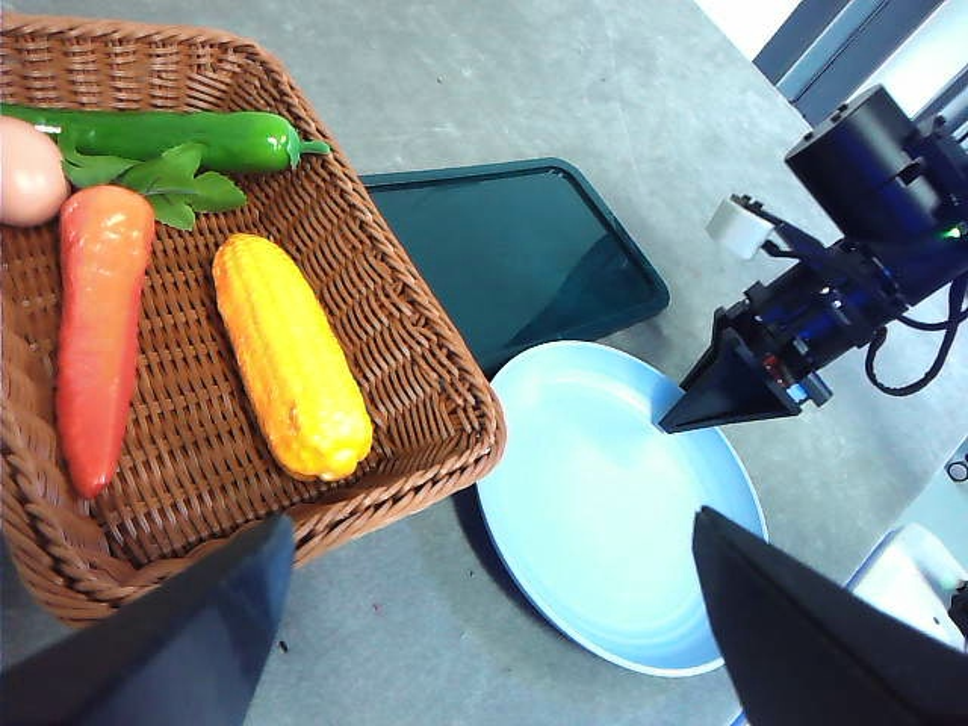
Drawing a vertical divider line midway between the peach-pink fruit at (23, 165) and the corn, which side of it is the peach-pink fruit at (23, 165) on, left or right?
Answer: Left
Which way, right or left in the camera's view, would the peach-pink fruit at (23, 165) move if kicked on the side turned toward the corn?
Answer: Left
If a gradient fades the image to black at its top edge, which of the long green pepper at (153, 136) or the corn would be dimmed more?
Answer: The long green pepper
